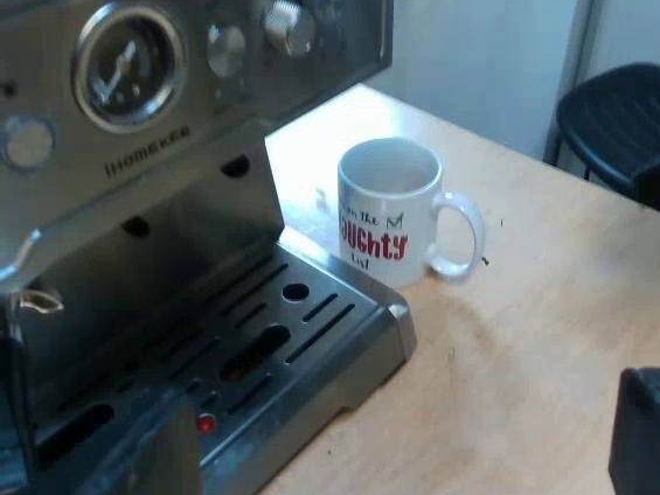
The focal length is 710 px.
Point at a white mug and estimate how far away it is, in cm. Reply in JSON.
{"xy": [387, 211], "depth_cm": 51.7}
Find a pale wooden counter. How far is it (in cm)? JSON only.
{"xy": [537, 361], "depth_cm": 52.5}
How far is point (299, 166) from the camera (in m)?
0.696
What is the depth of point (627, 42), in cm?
123.3
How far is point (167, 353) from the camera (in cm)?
44.6
